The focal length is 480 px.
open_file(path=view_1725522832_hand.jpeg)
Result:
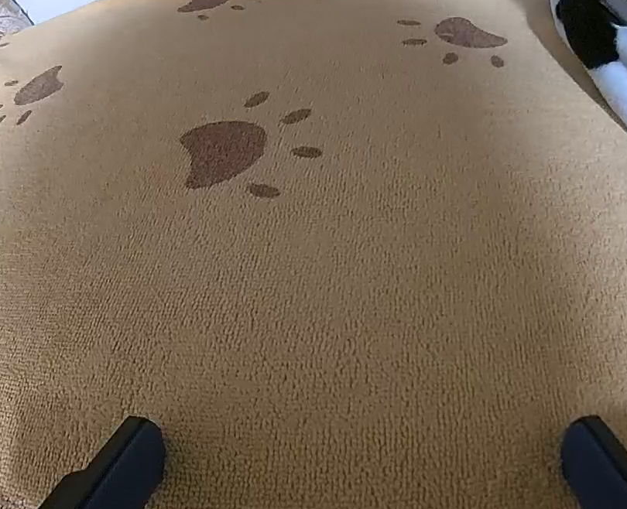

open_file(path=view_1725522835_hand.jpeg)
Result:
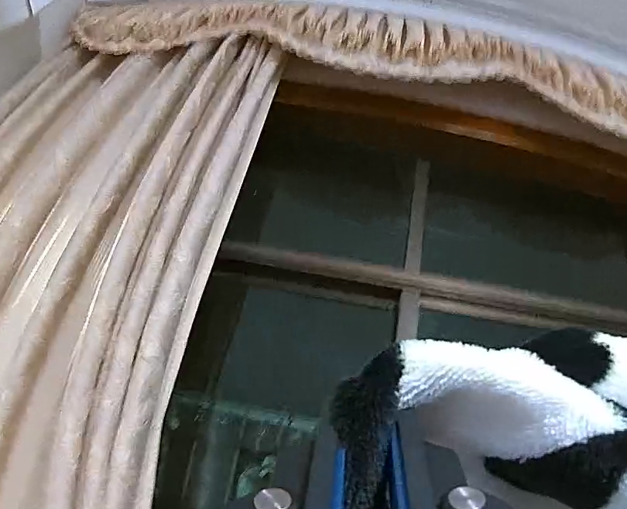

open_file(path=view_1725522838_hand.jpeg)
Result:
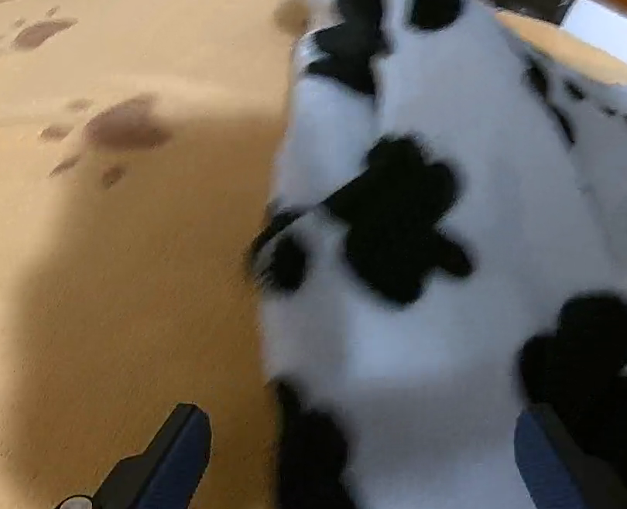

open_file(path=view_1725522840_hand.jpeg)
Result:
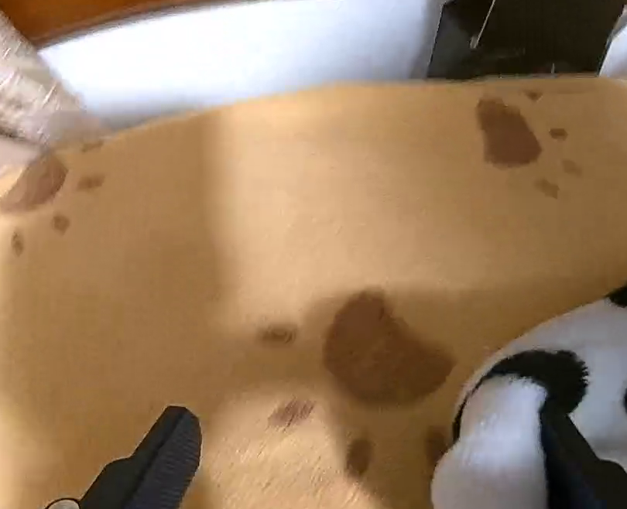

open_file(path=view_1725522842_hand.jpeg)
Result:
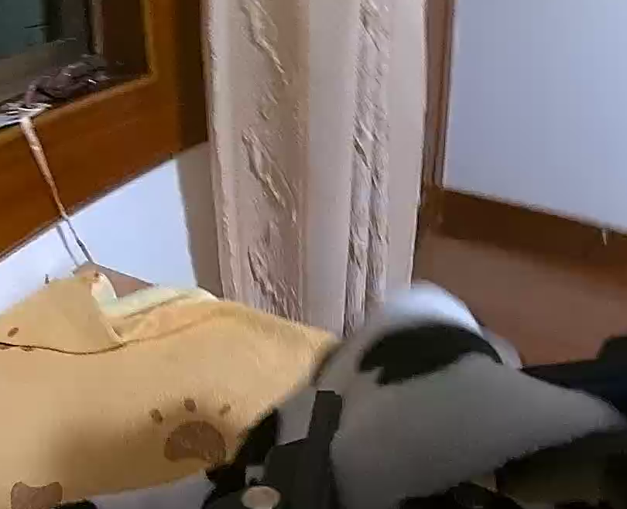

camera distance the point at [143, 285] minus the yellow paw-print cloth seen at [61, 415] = 4 in.
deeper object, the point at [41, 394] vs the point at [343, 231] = The point at [343, 231].
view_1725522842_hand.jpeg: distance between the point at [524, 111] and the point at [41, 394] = 73 in.
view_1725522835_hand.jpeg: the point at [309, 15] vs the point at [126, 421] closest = The point at [126, 421].
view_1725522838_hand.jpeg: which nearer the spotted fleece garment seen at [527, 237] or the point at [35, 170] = The spotted fleece garment seen at [527, 237].
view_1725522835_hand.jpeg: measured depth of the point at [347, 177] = 50 in.
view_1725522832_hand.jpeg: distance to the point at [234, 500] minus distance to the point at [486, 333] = -1 in.
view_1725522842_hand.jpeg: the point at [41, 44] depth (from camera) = 18 in.
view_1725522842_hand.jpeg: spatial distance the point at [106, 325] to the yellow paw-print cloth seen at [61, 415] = 4 in.
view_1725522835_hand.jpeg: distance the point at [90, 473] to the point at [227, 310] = 20 in.
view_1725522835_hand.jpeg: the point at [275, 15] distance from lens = 50 in.
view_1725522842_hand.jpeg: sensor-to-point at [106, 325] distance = 15 in.
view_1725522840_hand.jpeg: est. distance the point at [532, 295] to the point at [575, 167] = 3 in.
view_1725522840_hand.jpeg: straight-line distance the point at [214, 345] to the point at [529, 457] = 4 in.
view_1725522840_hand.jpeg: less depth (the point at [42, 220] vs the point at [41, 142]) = The point at [42, 220].
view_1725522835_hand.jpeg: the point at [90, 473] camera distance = 23 in.
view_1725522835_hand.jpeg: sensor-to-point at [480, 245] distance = 45 in.
